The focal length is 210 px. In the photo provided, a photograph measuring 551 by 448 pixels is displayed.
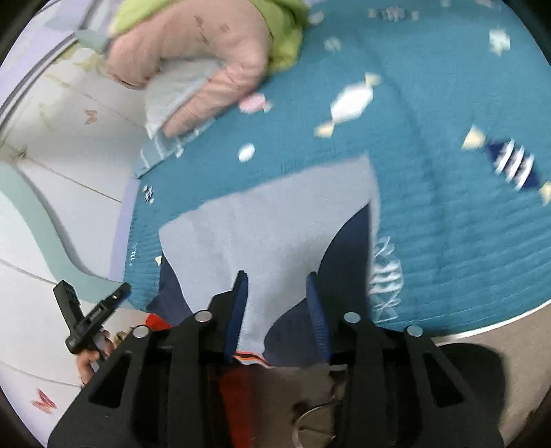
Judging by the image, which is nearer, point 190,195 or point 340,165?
point 340,165

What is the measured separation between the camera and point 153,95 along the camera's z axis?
0.49 metres

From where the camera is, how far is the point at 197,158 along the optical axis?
1.777 feet

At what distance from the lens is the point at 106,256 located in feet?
1.99

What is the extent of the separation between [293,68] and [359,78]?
0.21m

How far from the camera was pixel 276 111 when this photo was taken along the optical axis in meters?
0.41

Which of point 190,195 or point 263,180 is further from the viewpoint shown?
point 190,195

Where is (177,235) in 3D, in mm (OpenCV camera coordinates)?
(-205, 23, 412)

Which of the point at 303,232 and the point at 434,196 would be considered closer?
the point at 434,196

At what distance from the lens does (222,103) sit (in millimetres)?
495

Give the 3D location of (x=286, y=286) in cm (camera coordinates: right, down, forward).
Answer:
(1.4, 7.9, 26.7)

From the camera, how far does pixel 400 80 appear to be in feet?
0.83

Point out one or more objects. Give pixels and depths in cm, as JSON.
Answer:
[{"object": "navy side panels", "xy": [348, 255], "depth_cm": 23.0}]

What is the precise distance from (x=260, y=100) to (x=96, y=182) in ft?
2.29

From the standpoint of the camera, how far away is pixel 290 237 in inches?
11.22

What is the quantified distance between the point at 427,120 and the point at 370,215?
172mm

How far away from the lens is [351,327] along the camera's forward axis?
7.1 centimetres

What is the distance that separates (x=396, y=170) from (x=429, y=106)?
0.423ft
